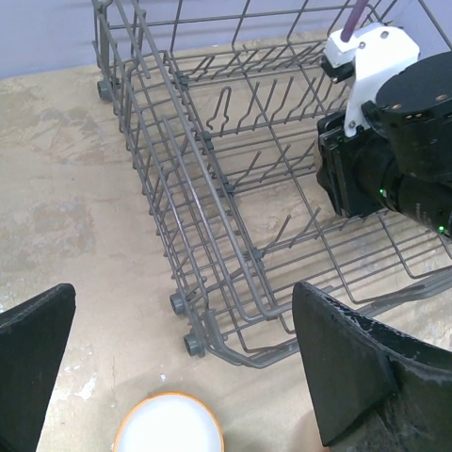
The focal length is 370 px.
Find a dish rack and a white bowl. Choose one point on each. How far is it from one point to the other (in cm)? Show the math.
Dish rack: at (218, 120), depth ≈ 58.6 cm
White bowl: at (170, 421), depth ≈ 40.5 cm
Offset across the image ≈ 39.3 cm
Depth offset = 58.6 - 40.5 = 18.1 cm
Distance = sqrt(offset across the image^2 + depth offset^2) = sqrt(39.3^2 + 18.1^2) = 43.3 cm
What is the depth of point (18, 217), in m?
0.468
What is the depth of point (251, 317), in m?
0.289
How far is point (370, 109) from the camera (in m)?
0.290
